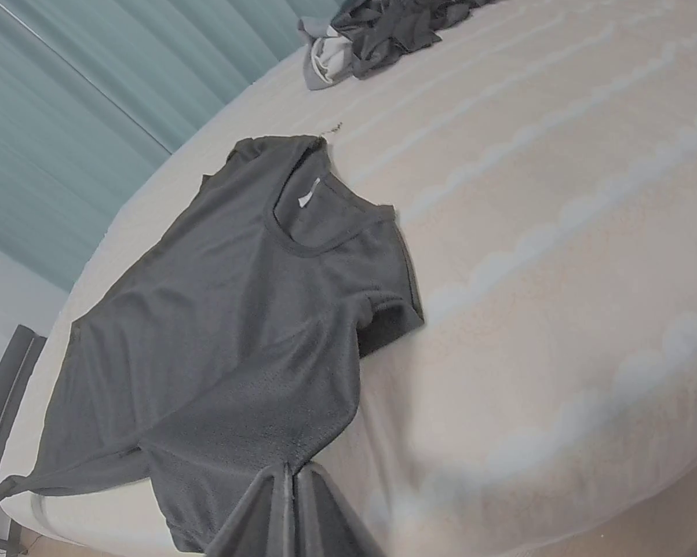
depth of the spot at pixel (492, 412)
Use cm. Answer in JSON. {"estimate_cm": 11.2}
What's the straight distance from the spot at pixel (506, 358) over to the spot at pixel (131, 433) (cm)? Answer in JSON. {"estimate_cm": 27.4}
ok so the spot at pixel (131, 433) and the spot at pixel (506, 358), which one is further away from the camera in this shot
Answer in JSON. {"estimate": "spot at pixel (131, 433)"}
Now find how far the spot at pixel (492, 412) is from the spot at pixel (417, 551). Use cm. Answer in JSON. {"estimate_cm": 6.7}
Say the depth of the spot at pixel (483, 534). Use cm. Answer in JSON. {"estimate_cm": 9.3}
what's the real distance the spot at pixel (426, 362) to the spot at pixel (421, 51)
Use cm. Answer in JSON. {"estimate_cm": 43.2}
